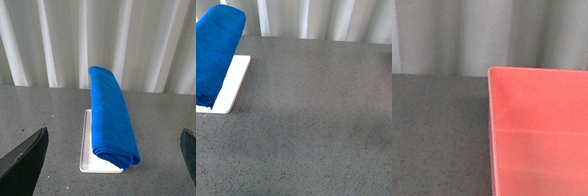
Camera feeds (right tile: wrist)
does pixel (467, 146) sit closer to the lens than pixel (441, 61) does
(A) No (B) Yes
(B) Yes
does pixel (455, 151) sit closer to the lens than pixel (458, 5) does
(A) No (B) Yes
(B) Yes
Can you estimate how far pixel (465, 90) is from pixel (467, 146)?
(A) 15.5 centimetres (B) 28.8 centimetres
(A) 15.5 centimetres
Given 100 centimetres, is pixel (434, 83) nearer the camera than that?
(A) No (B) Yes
(B) Yes
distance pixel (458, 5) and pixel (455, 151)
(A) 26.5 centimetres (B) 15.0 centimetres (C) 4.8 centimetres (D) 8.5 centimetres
(A) 26.5 centimetres
